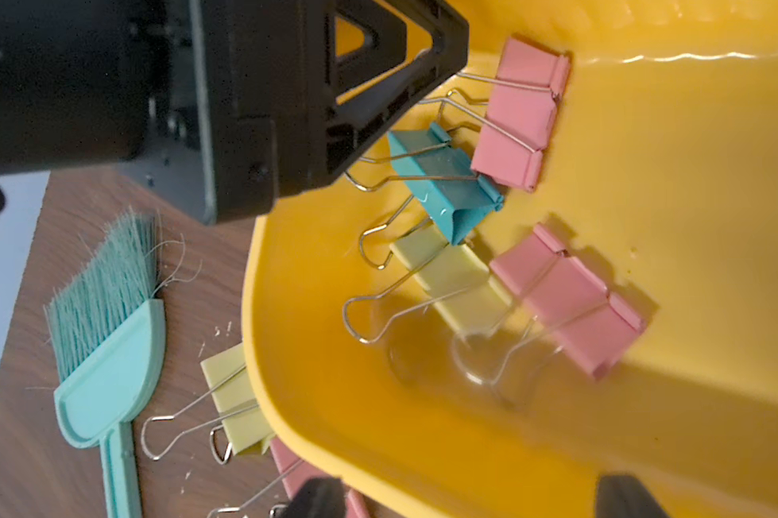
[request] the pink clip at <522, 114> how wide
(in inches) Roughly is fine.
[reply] Probably around 1in.
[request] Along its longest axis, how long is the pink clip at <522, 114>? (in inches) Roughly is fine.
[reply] I make the pink clip at <522, 114> about 2in.
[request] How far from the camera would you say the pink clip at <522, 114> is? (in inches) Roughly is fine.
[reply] It's roughly 8in from the lens.
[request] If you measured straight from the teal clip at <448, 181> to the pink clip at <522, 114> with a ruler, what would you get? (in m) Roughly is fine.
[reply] Somewhere around 0.04m.
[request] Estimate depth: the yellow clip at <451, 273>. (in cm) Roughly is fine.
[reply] I'd estimate 21cm.
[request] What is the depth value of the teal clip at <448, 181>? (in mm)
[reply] The depth is 222mm.
